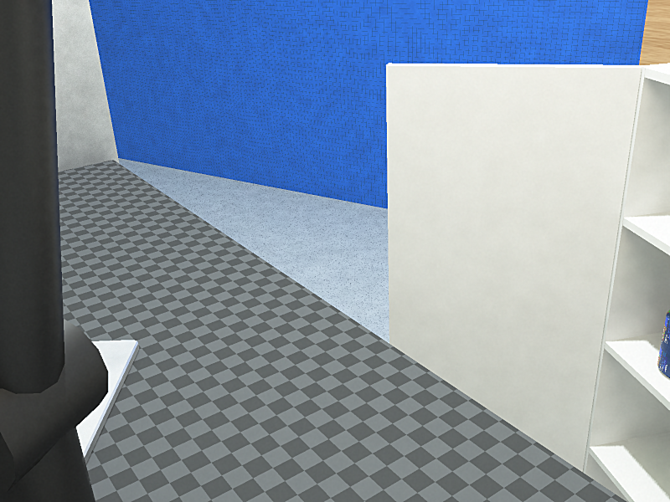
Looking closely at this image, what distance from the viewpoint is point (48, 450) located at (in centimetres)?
43.7

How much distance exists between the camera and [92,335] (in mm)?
873

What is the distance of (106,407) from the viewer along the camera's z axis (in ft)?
2.363

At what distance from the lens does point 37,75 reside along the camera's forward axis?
0.330m

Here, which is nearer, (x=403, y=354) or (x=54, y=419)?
(x=54, y=419)

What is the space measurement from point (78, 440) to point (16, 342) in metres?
0.117

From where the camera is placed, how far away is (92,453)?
67.2cm

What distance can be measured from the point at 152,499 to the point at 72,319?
37.5 centimetres

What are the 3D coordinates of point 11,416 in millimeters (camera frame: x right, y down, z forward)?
(-189, 97, 400)

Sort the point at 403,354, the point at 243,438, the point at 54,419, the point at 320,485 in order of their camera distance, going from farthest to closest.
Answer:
the point at 403,354 → the point at 243,438 → the point at 320,485 → the point at 54,419

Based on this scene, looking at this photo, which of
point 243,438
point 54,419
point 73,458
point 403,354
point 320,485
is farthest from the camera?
point 403,354

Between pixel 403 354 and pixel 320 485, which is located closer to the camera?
pixel 320 485

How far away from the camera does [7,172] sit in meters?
0.340

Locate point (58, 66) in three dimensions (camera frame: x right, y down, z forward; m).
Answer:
(-0.576, -0.384, 1.423)

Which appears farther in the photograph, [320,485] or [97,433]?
[97,433]

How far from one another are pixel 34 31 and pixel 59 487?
11.68 inches

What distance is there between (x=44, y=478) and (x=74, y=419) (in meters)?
0.042

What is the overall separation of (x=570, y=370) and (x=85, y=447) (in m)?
0.809

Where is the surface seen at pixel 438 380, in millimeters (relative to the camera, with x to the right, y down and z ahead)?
(114, 143, 755)

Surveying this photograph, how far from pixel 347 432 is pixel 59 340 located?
13.53 inches

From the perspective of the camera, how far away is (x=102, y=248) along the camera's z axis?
3.662ft

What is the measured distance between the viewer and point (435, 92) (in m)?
1.021

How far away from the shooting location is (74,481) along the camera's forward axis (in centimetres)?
46.5
